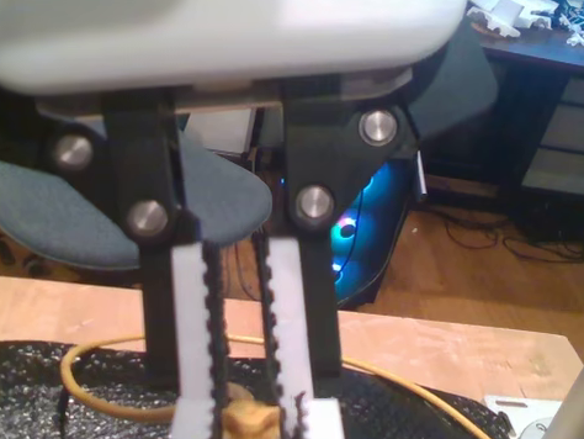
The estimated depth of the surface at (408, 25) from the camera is 12 cm.
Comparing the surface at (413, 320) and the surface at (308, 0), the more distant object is the surface at (413, 320).
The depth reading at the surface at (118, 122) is 13 cm.
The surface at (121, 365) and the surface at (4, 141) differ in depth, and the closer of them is the surface at (4, 141).
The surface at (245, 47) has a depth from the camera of 12 cm.
